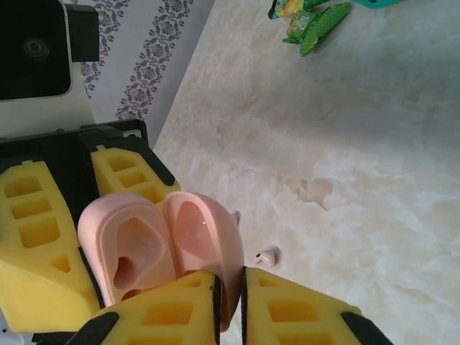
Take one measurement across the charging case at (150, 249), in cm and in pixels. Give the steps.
True span ≈ 4.9 cm
Opposite edges: (78, 235), (242, 268)
Span in the image = √((242 - 78)² + (268 - 235)²) = 167 px
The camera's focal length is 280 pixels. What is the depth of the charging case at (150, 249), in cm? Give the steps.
Depth = focal length × true span / span in the image = 280 × 4.9 / 167 = 8.2 cm
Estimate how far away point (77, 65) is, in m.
0.129
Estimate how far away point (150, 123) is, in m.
0.737
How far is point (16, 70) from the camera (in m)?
0.108
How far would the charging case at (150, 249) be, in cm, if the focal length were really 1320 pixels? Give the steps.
Depth = focal length × true span / span in the image = 1320 × 4.9 / 167 = 38.7 cm
